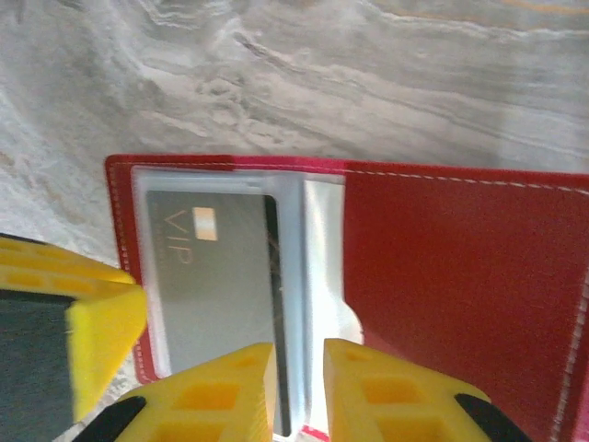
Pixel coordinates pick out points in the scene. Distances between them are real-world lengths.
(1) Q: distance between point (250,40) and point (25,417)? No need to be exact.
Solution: About 12 centimeters.
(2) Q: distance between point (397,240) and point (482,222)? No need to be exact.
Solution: About 2 centimeters.
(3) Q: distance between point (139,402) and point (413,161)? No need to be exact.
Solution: About 8 centimeters.
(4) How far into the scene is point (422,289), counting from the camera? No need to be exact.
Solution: It's roughly 10 centimeters from the lens.
